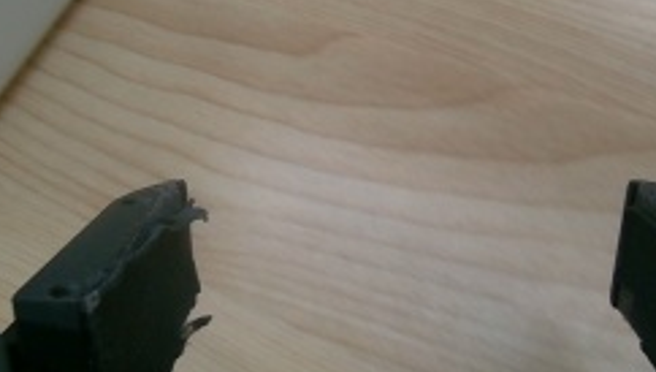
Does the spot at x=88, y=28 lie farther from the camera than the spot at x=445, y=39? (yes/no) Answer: yes
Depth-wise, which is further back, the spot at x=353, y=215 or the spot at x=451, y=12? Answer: the spot at x=451, y=12
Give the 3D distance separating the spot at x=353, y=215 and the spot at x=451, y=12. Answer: approx. 7.1 cm
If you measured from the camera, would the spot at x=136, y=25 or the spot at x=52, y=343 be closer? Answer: the spot at x=52, y=343
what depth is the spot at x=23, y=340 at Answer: approx. 6.7 cm
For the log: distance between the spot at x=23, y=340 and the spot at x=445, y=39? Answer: approx. 13.8 cm
